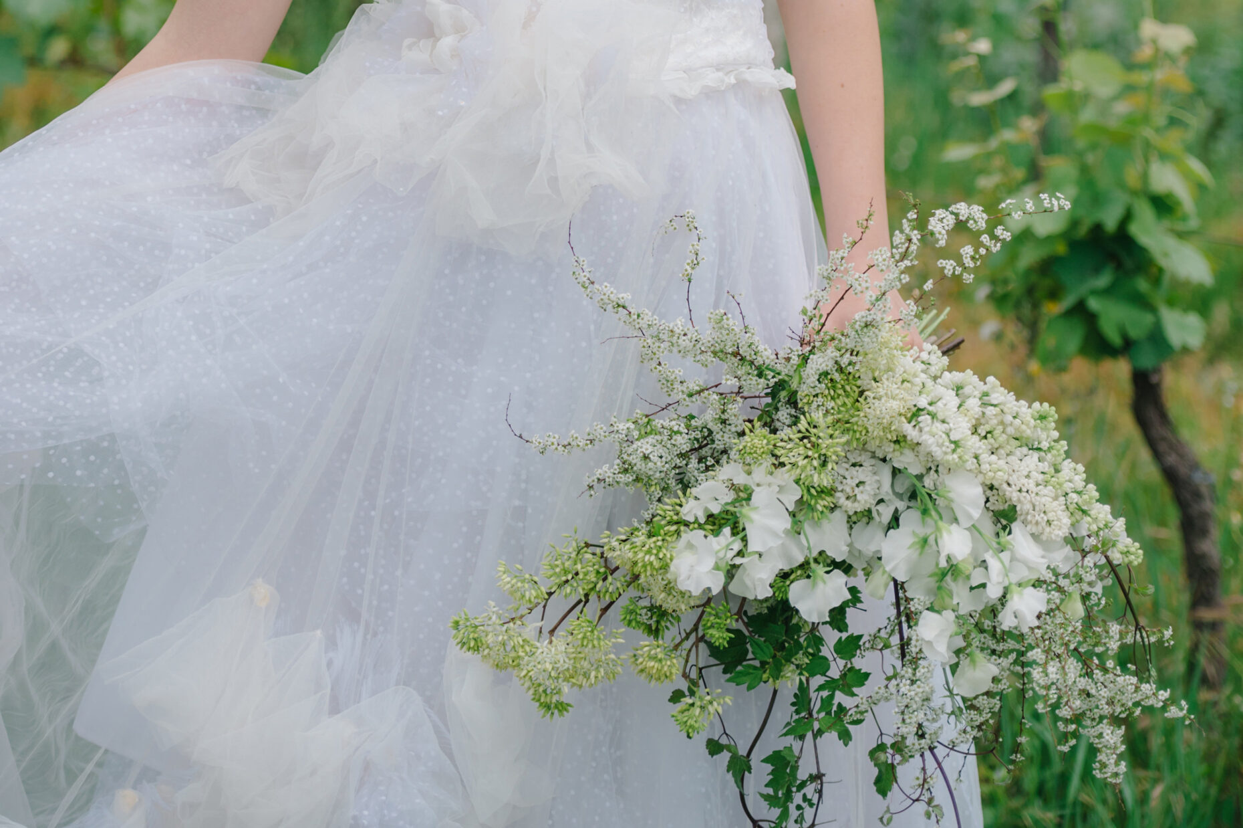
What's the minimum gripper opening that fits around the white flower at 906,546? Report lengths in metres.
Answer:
around 0.04 meters
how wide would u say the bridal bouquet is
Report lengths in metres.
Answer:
around 0.50 meters
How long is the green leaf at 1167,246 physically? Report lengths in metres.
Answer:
around 0.13 meters
